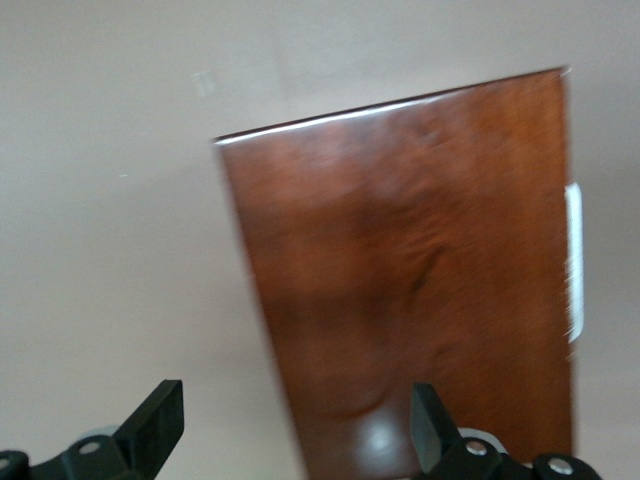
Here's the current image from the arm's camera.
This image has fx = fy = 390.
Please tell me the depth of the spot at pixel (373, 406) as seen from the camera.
13.7 in
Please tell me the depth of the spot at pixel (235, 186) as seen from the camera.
11.8 in
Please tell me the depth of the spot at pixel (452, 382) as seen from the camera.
13.3 in
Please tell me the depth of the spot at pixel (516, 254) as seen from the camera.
11.9 in
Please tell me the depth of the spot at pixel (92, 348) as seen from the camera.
23.0 in
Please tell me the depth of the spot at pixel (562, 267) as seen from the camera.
11.9 in
